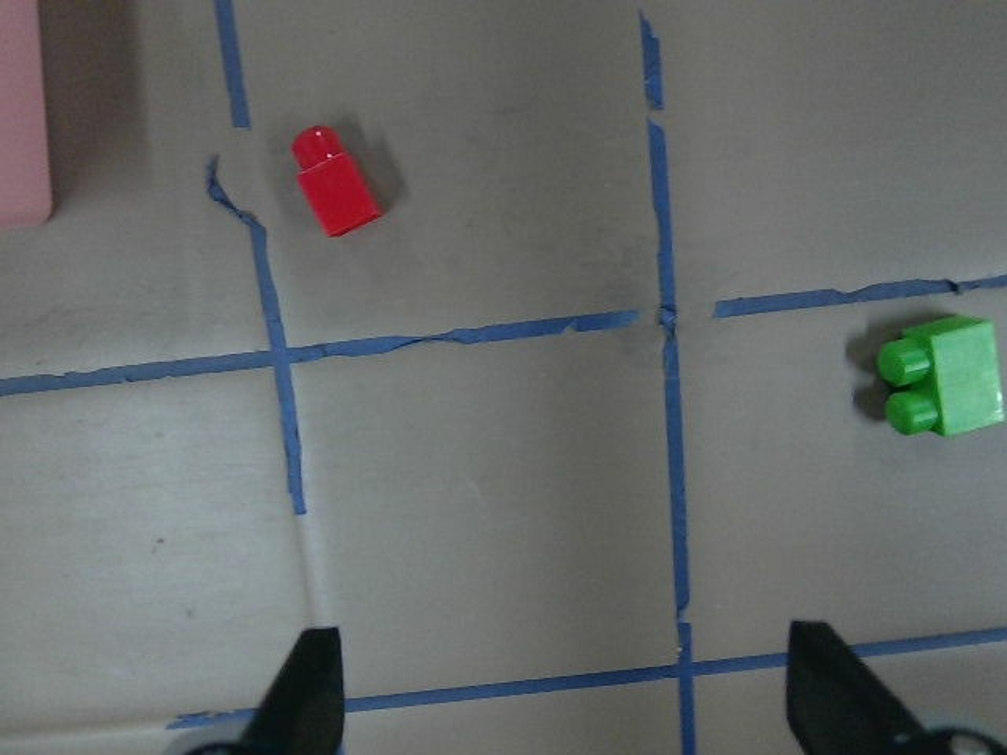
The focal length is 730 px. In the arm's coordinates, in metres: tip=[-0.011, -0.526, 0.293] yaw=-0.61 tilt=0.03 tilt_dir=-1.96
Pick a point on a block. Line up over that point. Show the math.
Block: pixel (941, 368)
Where the gripper would land: (524, 411)
Gap right in the picture ≈ 0.242 m
Gap up in the picture ≈ 0.027 m
Picture right, in the arm's axes = (cos(yaw), sin(yaw)) = (cos(-0.61), sin(-0.61)) = (0.820, -0.573)
Picture up, in the arm's axes = (-sin(yaw), cos(yaw)) = (0.573, 0.820)
Move = gap right × picture right + gap up × picture up = 0.242 × (0.820, -0.573) + 0.027 × (0.573, 0.820) = (0.214, -0.117) m
Target = tip + move = (-0.011, -0.526) + (0.214, -0.117) = (0.203, -0.643) m
Length of the move = √(0.214² + (-0.117)²) = 0.244 m
Already lined up (within 0.02 m)? 0.244 ≥ 0.02, so no
